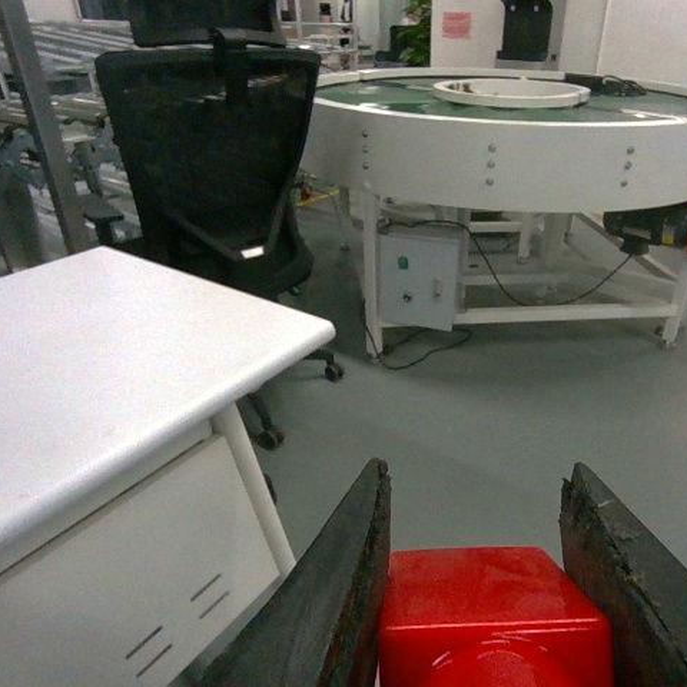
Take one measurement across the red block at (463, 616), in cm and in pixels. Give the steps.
True size ≈ 3.1 cm
Endpoints: (382, 616), (604, 616)
Size in the image = 604 − 382 = 222 px
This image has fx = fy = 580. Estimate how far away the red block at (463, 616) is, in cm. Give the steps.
Depth = focal length × true size ÷ size in the image = 580 × 3.1 ÷ 222 = 8.1 cm
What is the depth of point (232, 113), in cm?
129.7
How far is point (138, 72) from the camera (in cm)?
112.5
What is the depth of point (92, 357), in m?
0.646
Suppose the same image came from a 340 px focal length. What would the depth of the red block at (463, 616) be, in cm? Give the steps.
Depth = focal length × true size ÷ size in the image = 340 × 3.1 ÷ 222 = 4.7 cm
